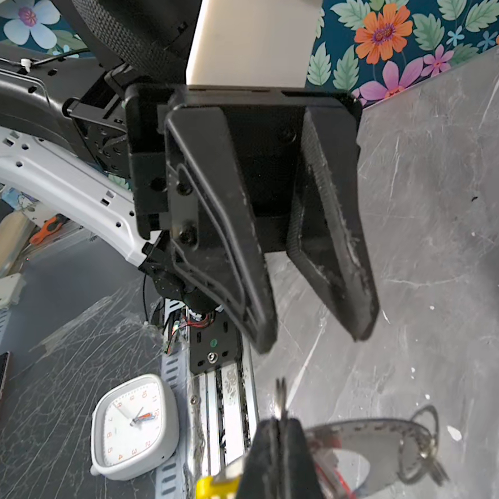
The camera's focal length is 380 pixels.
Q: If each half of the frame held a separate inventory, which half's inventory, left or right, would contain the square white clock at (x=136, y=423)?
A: left
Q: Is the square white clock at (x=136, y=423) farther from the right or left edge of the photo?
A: right
